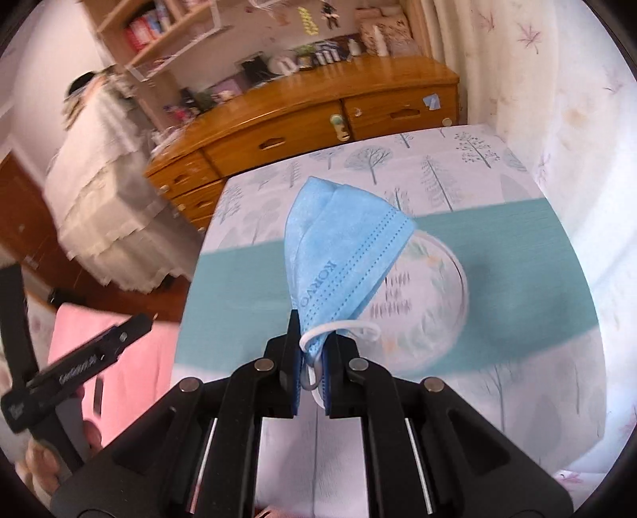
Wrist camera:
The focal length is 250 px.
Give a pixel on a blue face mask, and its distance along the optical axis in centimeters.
<342, 255>, 11 centimeters
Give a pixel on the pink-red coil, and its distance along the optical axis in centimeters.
Pink-red coil not found
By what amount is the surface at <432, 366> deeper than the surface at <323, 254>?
12 centimeters
